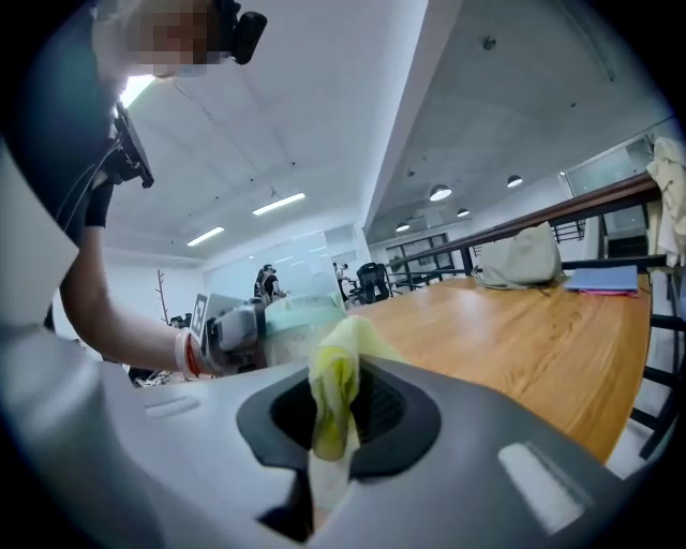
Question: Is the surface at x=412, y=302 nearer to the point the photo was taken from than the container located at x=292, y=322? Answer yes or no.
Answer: no

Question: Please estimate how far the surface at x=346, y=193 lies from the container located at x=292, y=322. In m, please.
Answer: 4.62 m

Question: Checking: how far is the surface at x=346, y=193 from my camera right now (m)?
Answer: 4.15 m

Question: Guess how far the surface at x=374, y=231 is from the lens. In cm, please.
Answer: 554 cm

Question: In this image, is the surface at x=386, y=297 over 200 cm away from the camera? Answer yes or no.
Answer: yes

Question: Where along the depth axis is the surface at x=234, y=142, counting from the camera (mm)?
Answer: 2045 mm

